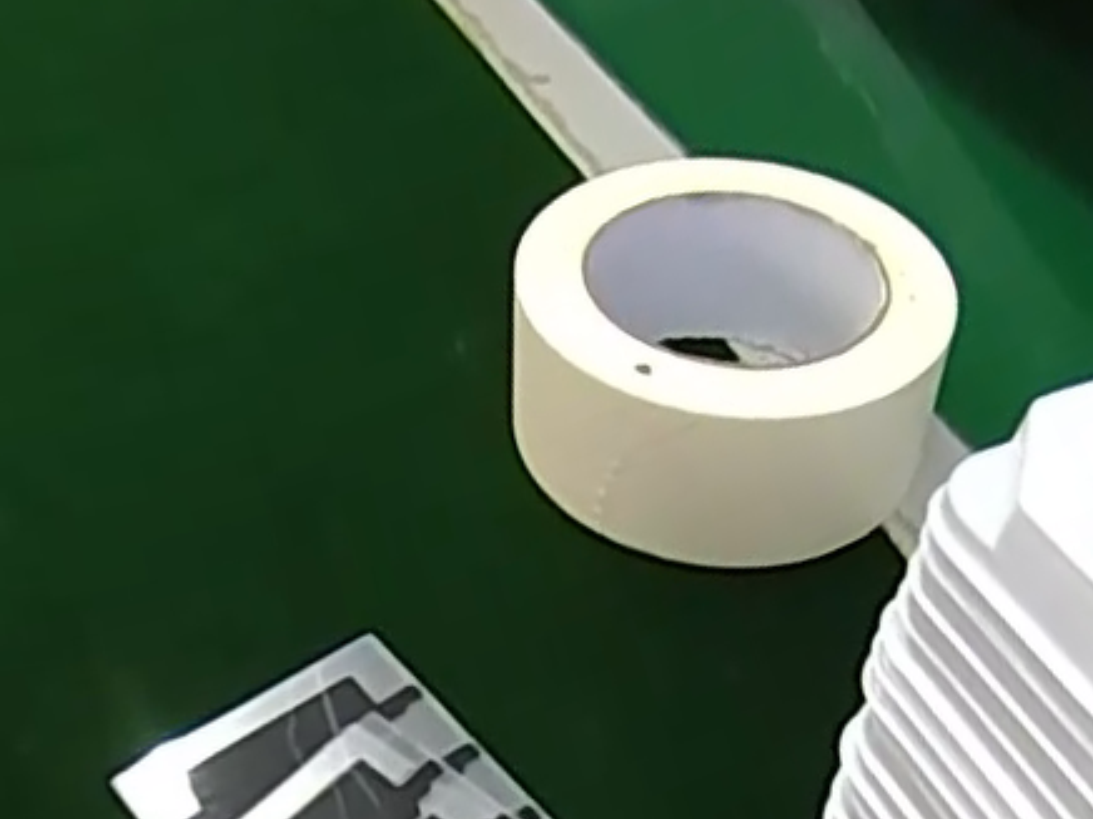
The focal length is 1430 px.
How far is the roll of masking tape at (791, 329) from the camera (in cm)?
37.4
